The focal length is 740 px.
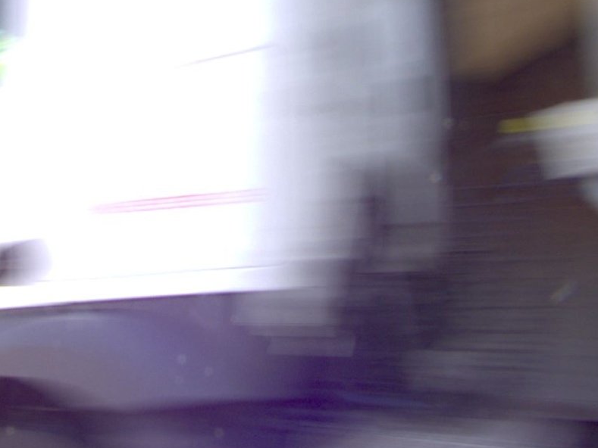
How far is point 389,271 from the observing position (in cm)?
198

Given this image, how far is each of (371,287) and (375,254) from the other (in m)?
0.08

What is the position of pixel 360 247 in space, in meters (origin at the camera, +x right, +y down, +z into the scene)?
(0.16, 0.06, 2.03)

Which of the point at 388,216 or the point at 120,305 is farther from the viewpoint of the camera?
the point at 120,305

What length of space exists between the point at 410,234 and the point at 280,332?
419 mm

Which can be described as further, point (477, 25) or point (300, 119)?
point (300, 119)

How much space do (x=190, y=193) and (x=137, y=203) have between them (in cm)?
19

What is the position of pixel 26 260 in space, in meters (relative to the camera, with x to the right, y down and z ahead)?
(-0.93, 0.11, 2.45)

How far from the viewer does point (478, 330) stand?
1872 millimetres

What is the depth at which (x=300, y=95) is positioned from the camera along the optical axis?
2103 millimetres

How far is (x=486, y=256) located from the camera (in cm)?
192

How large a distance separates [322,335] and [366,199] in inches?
14.3

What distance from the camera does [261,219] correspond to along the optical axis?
213 centimetres

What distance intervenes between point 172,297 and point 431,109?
875 mm

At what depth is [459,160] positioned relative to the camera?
6.40 ft

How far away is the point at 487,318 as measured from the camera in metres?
1.89

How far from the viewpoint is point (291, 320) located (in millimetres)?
2046

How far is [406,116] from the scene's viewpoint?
1992 millimetres

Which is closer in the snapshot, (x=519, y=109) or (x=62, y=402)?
(x=519, y=109)

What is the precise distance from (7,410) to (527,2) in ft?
6.23

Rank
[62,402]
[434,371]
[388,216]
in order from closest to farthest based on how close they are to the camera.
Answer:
[434,371], [388,216], [62,402]

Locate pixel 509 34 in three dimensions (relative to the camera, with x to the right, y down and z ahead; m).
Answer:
(0.48, -0.43, 1.93)

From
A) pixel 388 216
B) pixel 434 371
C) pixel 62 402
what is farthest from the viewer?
pixel 62 402
